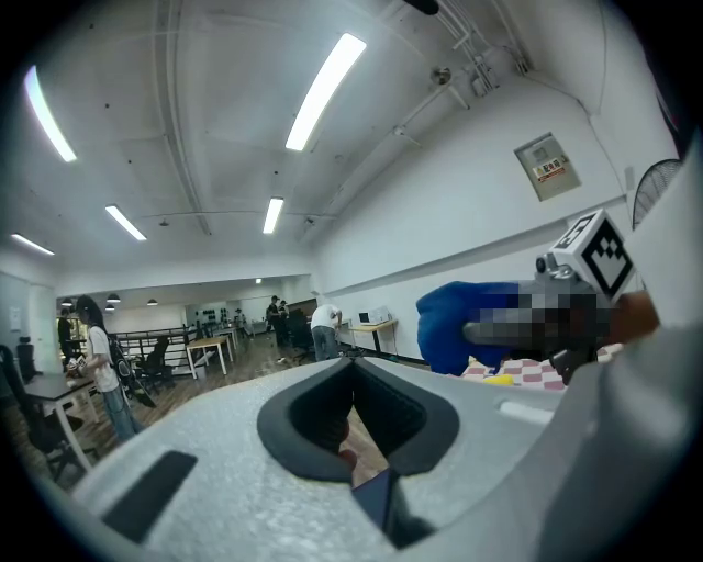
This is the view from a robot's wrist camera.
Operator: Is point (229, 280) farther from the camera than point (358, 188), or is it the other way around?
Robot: point (229, 280)
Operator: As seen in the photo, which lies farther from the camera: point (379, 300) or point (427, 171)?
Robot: point (379, 300)
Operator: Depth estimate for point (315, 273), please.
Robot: 15.7 feet
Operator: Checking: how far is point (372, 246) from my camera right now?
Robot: 9.0 feet
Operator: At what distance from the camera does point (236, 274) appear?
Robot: 11.8 feet
